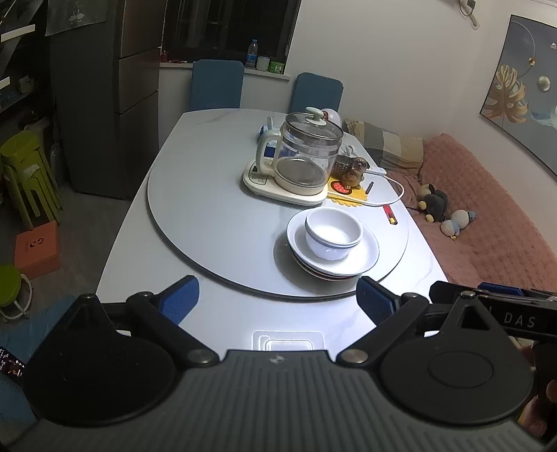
- Can you see whether the surface at (166,337) or the surface at (240,63) is farther from the camera?
- The surface at (240,63).
- Range to the surface at (242,229), in centimetres?
- About 59.1cm.
- Which one is more in the foreground, the surface at (175,345) or the surface at (431,41)?
- The surface at (175,345).
- From where this photo was taken, how far away is the surface at (153,225), in centimetres?
- About 57.3cm.
